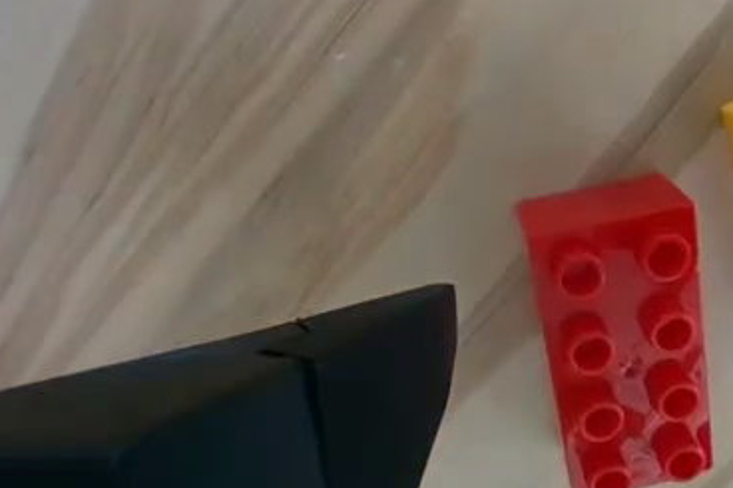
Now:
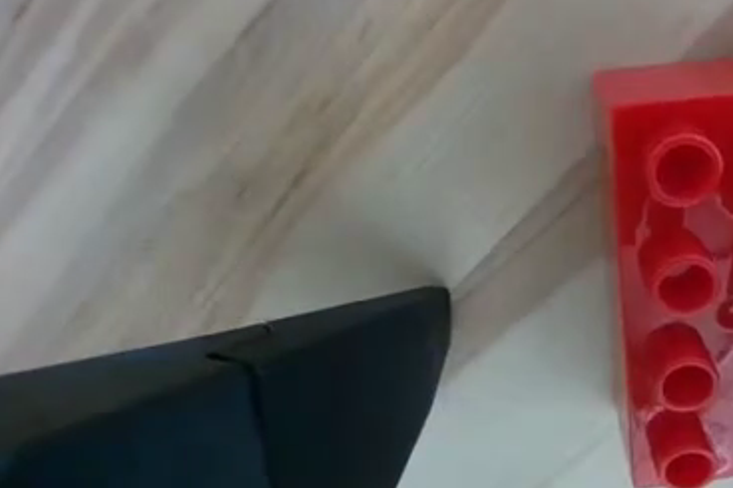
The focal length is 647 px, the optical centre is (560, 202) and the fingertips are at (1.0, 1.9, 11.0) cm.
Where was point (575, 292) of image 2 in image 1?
[519, 361]
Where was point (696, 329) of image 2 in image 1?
[604, 381]
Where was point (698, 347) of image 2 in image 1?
[607, 394]
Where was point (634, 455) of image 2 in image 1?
[572, 479]
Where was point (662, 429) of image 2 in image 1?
[589, 456]
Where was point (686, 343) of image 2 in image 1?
[598, 392]
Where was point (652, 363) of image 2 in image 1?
[575, 408]
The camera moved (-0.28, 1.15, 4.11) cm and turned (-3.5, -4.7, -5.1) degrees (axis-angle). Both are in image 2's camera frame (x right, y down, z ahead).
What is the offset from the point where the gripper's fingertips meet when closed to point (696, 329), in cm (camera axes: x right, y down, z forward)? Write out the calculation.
In image 1: (604, 381)
Lens distortion: small
Corrected for the turn = (604, 381) rotated by (3.5, 4.7, 5.1) degrees = (642, 346)
Disparity in x = 642 - 696 = -54 px
Pixels from centre = 642 - 560 = 82 px
Depth = (focal length * move right - pixels from centre * move ahead) / disparity = (647 * (-0.28) - 82 * 4.11) / (-54) = (-181.16 - 337.02) / (-54) = -518.18 / (-54) = 9.6 cm
Right of the camera = (x - centre x) * depth / focal length = (696 - 560) * 9.6 / 647 = 2.0 cm
Down from the camera = (y - centre y) * depth / focal length = (329 - 202) * 9.6 / 647 = 1.9 cm
Offset = (right, down, depth) - fingertips = (2.0, 1.9, 9.6) - (1.0, 1.9, 11.0) = (1.0, 0.0, -1.4) cm
Would the fingertips close on that exact spot? yes
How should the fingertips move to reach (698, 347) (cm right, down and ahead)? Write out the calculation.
In image 1: (607, 394)
Lens distortion: small
Corrected for the turn = (607, 394) rotated by (3.5, 4.7, 5.1) degrees = (644, 359)
Disparity in x = 644 - 698 = -54 px
Pixels from centre = 644 - 560 = 84 px
Depth = (focal length * move right - pixels from centre * move ahead) / disparity = (647 * (-0.28) - 84 * 4.11) / (-54) = (-181.16 - 345.24) / (-54) = -526.4 / (-54) = 9.7 cm
Right of the camera = (x - centre x) * depth / focal length = (698 - 560) * 9.7 / 647 = 2.1 cm
Down from the camera = (y - centre y) * depth / focal length = (347 - 202) * 9.7 / 647 = 2.2 cm
Offset = (right, down, depth) - fingertips = (2.1, 2.2, 9.7) - (1.0, 1.9, 11.0) = (1.1, 0.3, -1.3) cm
Would the fingertips close on that exact spot? yes
